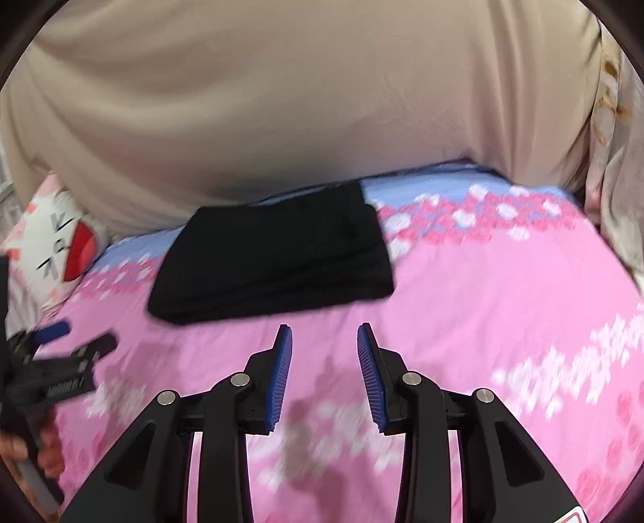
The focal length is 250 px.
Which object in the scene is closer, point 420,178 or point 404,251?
point 404,251

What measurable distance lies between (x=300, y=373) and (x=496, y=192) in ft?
1.18

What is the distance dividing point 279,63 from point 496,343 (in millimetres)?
348

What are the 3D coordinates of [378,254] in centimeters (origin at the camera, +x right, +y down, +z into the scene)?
(5.6, -1.7, 25.1)

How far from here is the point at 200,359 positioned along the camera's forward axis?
0.746 feet

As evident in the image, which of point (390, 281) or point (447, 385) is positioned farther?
point (390, 281)

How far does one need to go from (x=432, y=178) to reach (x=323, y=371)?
0.33 metres

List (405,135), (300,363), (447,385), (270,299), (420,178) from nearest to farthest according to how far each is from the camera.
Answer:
(447,385) → (300,363) → (270,299) → (405,135) → (420,178)

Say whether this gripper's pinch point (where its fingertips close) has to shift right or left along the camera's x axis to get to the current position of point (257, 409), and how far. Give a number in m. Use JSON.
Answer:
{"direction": "left", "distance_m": 0.022}

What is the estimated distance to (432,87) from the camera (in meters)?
0.22

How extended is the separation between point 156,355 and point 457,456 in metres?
0.32

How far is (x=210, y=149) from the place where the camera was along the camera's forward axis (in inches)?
11.65

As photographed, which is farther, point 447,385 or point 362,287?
point 362,287

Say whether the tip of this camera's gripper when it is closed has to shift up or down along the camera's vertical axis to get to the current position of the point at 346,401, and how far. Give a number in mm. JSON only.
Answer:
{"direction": "down", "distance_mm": 61}

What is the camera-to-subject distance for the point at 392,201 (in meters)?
0.34

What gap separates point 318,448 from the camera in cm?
14.4

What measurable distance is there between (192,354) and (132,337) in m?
0.14

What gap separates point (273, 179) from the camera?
37.1 cm

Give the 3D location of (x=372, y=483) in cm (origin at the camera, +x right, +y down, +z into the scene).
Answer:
(3.2, 13.9, 11.7)

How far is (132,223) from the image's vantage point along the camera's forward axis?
0.48 meters

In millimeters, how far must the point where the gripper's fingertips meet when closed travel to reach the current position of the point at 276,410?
58

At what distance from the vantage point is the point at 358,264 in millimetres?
247

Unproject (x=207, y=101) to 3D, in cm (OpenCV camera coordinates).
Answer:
(-14.3, -20.9, 23.1)

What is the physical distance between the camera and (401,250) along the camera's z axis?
0.27 meters

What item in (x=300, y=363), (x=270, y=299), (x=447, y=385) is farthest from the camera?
(x=270, y=299)

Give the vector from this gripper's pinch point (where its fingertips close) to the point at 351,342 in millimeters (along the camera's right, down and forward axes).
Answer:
(22, 25, 77)

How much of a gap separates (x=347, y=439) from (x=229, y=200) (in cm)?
42.0
